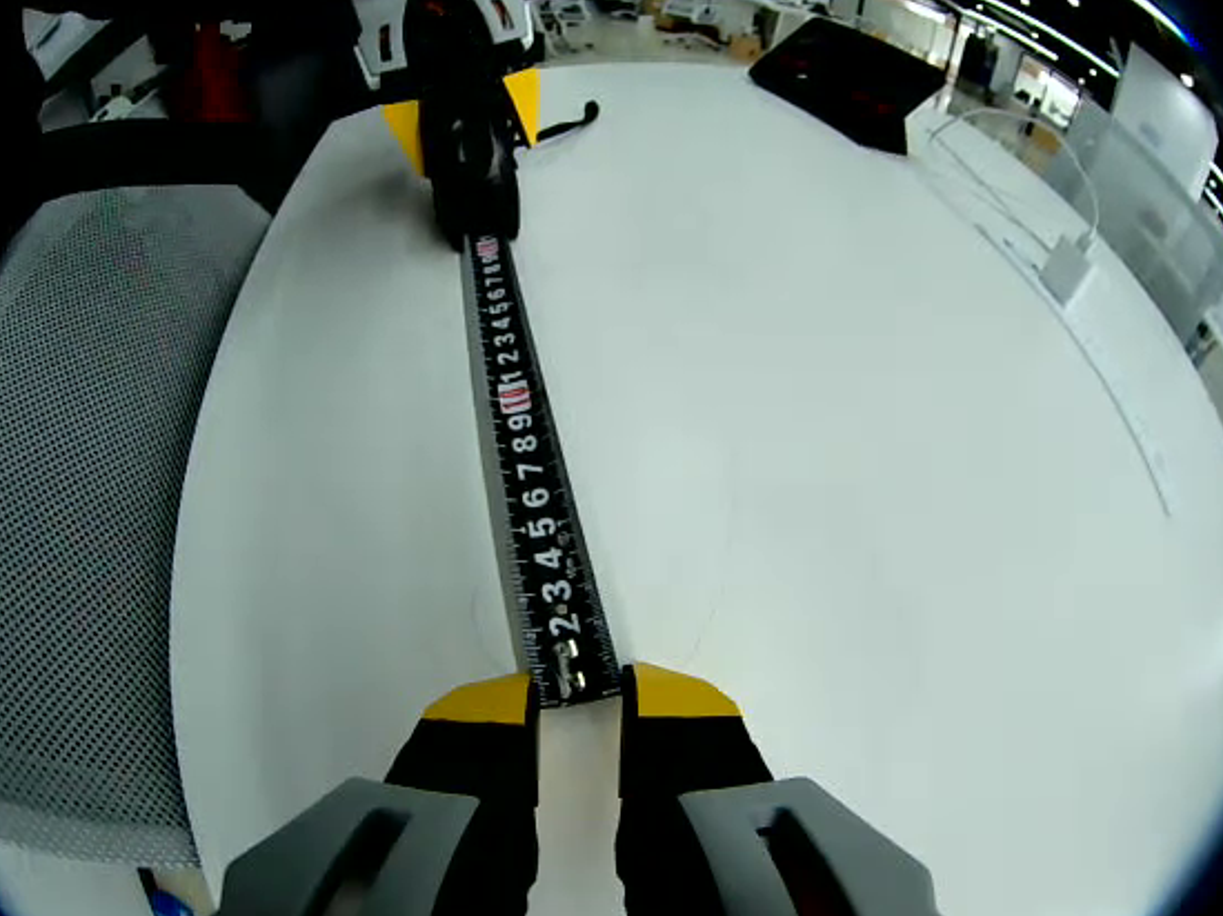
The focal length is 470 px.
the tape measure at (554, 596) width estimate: 26 millimeters
